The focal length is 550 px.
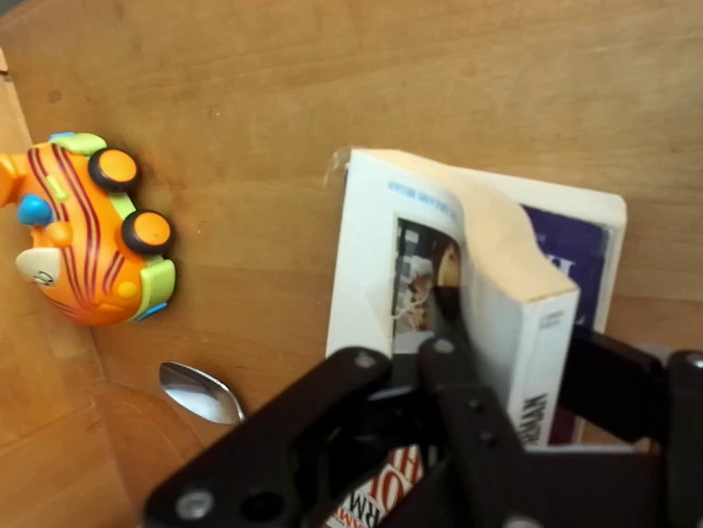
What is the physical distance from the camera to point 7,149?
42.3cm

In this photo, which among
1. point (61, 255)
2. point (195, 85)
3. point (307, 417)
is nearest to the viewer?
point (307, 417)

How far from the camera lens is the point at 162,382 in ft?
1.226

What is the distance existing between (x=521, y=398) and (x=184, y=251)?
0.897ft

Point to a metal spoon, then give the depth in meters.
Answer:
[200, 393], 0.362 meters

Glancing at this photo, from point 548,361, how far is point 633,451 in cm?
3.3

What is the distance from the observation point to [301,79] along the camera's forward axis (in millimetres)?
249

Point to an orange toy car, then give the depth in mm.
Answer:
[87, 233], 325 mm

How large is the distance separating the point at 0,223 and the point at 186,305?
16.8cm

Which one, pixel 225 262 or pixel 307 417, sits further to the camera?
pixel 225 262

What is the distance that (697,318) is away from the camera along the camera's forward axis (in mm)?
175

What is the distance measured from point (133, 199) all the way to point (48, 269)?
0.068 metres

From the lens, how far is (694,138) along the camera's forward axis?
0.160 metres

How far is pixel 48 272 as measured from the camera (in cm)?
33.1

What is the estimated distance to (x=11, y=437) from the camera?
0.429 m

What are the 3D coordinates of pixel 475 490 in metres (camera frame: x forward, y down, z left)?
(0.075, 0.031, -0.017)

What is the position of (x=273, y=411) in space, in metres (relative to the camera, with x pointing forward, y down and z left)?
(0.104, 0.028, 0.014)

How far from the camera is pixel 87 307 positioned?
33.8 cm

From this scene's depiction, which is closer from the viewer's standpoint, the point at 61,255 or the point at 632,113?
the point at 632,113
